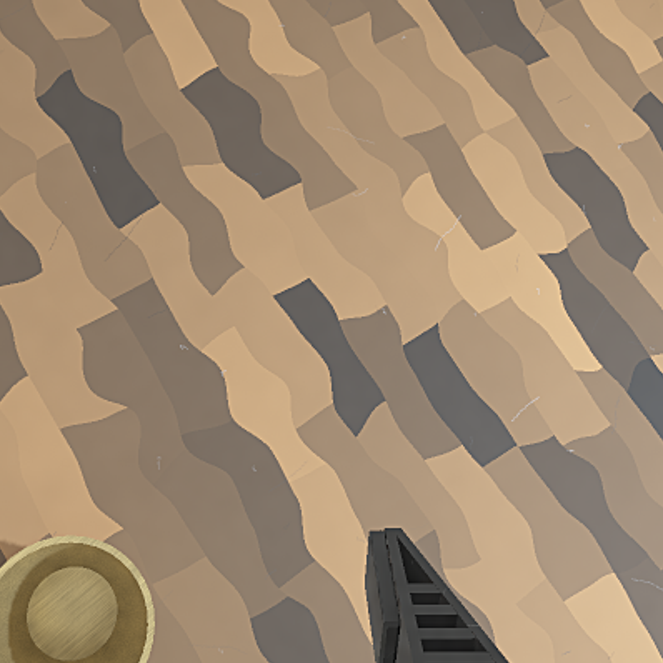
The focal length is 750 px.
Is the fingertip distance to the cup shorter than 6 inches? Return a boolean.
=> False
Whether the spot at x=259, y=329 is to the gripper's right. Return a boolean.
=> True
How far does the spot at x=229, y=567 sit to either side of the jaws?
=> 0.3 inches to the right
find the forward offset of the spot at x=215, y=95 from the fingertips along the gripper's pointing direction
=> ~17.6 inches
